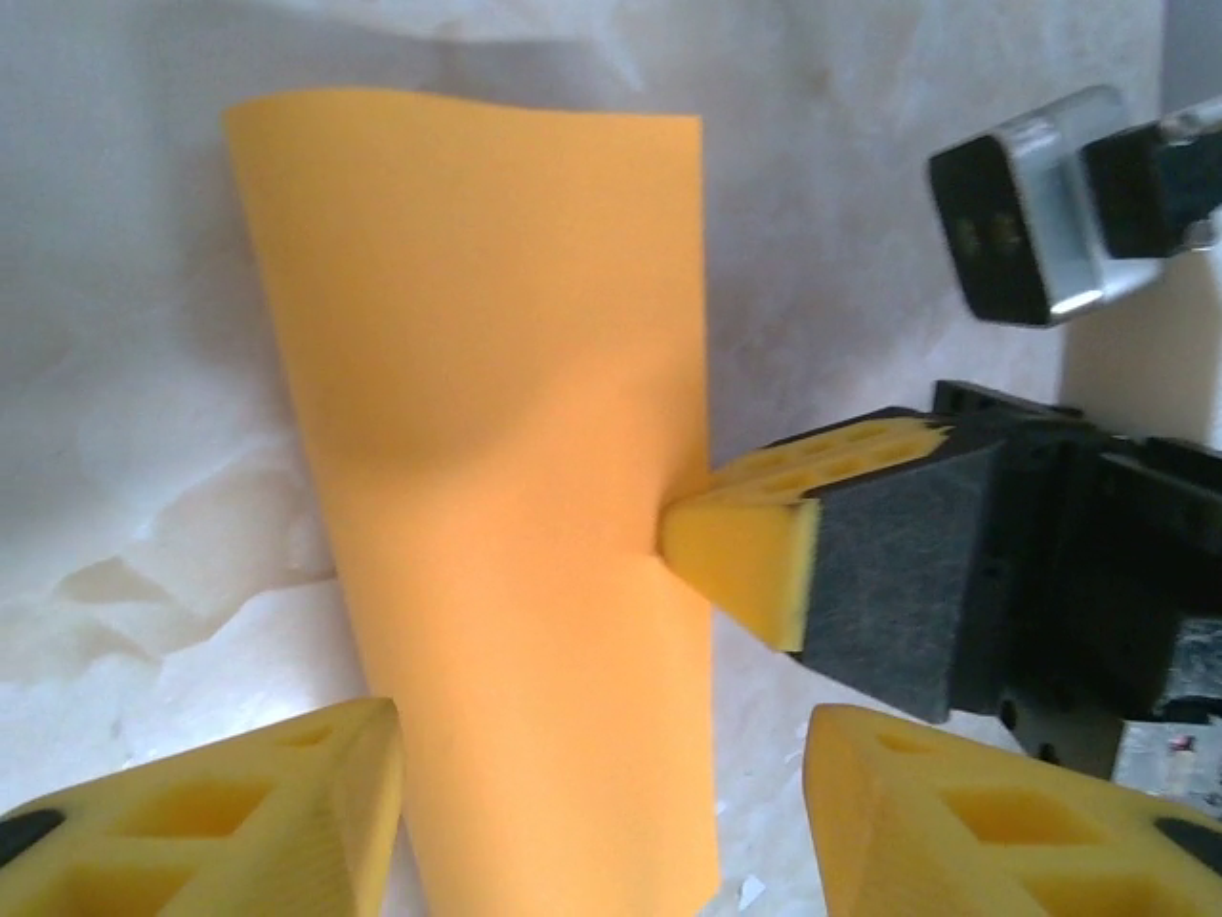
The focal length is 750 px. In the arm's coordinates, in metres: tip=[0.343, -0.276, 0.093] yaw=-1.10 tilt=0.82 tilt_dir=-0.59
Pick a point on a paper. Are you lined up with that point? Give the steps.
Paper: at (497, 476)
Spot straight below the gripper: (371, 625)
Offset right in the picture ≈ 0.019 m
Offset up in the picture ≈ 0.027 m
Picture right, in the arm's axes = (cos(yaw), sin(yaw)) = (cos(-1.10), sin(-1.10)) = (0.454, -0.891)
Picture up, in the arm's axes = (-sin(yaw), cos(yaw)) = (0.891, 0.454)
Move = offset right * picture right + offset up * picture up = 0.019 * (0.454, -0.891) + 0.027 * (0.891, 0.454) = (0.033, -0.005) m
New position = tip + move = (0.343, -0.276) + (0.033, -0.005) = (0.376, -0.281) m
Distance to move = sqrt(0.033^2 + (-0.005)^2) = 0.033 m
Lined up (within 0.02 m)? 0.033 >= 0.02, so no
